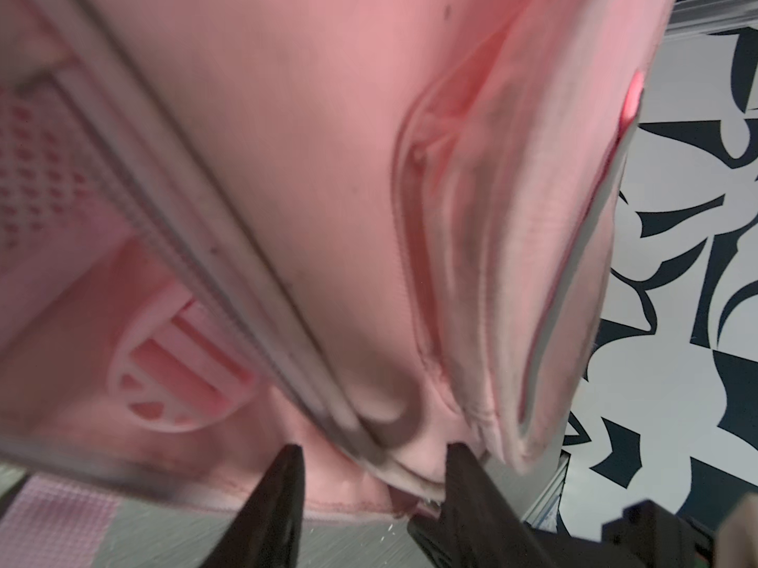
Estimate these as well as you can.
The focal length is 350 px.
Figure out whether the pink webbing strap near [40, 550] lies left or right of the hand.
left
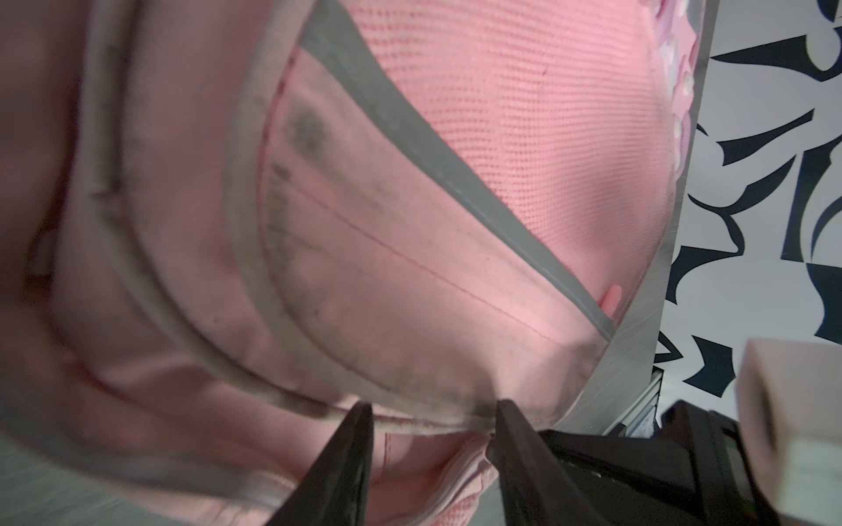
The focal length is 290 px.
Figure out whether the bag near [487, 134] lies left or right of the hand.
right
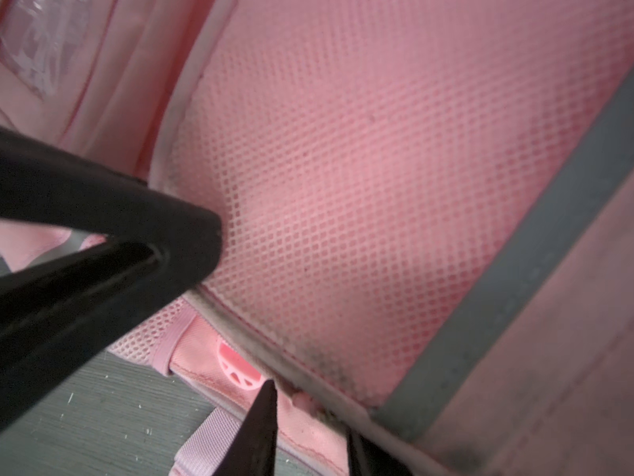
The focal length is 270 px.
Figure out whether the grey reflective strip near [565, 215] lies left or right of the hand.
right
